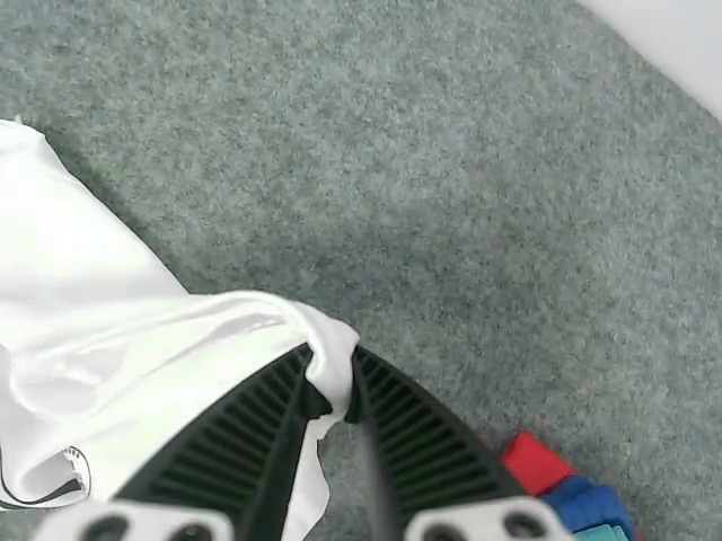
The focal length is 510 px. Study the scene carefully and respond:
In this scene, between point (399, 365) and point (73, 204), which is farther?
point (399, 365)

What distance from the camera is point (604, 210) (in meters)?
0.311

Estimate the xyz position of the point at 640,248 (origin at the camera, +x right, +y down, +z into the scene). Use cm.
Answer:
(16.7, -1.4, 31.8)

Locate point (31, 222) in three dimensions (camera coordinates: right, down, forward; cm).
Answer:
(-13.5, -1.9, 20.1)

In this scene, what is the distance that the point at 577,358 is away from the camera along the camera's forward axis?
0.303 metres

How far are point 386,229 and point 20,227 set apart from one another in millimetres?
162

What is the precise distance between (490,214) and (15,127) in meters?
0.231

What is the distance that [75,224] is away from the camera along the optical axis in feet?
0.672

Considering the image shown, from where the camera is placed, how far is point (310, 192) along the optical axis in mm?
260

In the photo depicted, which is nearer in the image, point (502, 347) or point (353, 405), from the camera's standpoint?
point (353, 405)

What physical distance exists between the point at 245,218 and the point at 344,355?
0.143m

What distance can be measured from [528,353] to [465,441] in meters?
0.211

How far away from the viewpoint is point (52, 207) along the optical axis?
0.670 feet

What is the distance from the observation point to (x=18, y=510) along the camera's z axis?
0.216m

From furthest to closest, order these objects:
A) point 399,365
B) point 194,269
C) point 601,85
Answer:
point 601,85 → point 399,365 → point 194,269

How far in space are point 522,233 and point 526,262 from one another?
16 millimetres

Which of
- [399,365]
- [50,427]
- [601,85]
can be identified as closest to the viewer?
[50,427]

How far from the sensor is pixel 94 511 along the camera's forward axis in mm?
71

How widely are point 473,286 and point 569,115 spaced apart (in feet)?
0.398

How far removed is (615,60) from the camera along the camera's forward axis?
12.48 inches

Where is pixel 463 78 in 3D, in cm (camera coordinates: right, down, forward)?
(5.1, -10.8, 28.6)

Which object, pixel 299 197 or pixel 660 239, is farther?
pixel 660 239

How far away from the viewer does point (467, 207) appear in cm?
28.4
